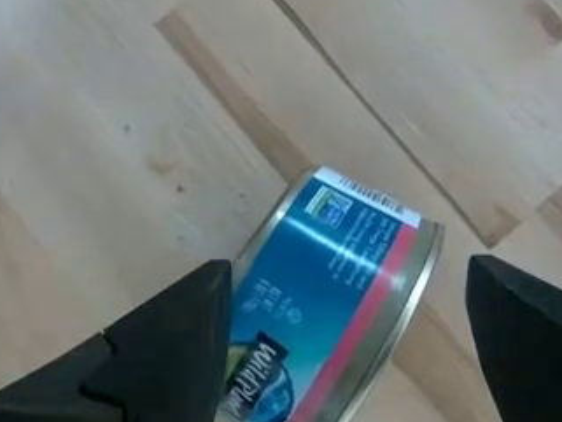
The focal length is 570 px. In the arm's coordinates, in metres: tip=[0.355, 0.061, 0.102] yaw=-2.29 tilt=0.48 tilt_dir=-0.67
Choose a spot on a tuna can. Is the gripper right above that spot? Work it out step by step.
Tuna can: at (335, 263)
Spot straight below the gripper: (353, 283)
Offset right in the image ~ -0.004 m
Offset up in the image ~ 0.005 m
Image right, in the arm's axes = (cos(yaw), sin(yaw)) = (cos(-2.29), sin(-2.29)) = (-0.659, -0.752)
Image up, in the arm's axes = (-sin(yaw), cos(yaw)) = (0.752, -0.659)
Move = offset right * image right + offset up * image up = -0.004 * (-0.659, -0.752) + 0.005 * (0.752, -0.659) = (0.006, 0.000) m
Goal = tip + move = (0.355, 0.061) + (0.006, 0.000) = (0.361, 0.061) m
Length of the move = sqrt(0.006**2 + 0.000**2) = 0.006 m
Lined up (within 0.02 m)? 0.006 < 0.02, so yes
